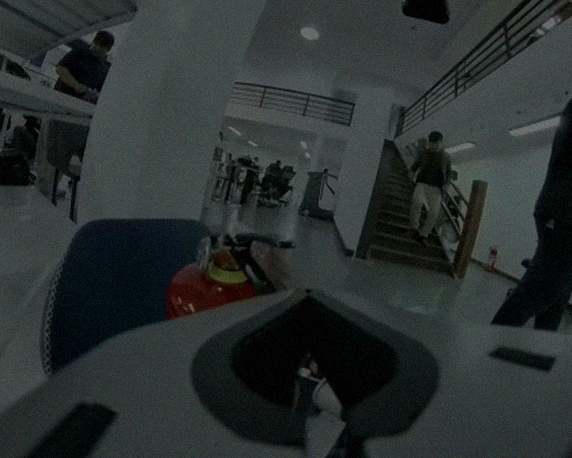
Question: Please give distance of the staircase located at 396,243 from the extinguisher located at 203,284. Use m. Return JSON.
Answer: {"value_m": 2.61}

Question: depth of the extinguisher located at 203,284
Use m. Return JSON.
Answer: {"value_m": 0.21}

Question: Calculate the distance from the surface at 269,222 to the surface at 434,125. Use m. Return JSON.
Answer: {"value_m": 3.43}

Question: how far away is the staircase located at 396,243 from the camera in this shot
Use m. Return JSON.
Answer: {"value_m": 2.37}

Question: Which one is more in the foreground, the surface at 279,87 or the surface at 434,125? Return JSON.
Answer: {"value": "surface at 434,125"}

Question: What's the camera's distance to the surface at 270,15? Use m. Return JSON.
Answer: {"value_m": 3.48}

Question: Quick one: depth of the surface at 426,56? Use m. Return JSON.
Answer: {"value_m": 3.69}

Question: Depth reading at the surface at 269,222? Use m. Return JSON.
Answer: {"value_m": 3.00}

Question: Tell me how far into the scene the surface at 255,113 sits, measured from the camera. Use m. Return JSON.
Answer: {"value_m": 5.34}

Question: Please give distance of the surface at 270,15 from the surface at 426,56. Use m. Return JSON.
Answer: {"value_m": 4.53}

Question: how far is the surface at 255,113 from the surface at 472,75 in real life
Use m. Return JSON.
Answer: {"value_m": 5.31}

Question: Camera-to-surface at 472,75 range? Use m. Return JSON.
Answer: {"value_m": 2.01}

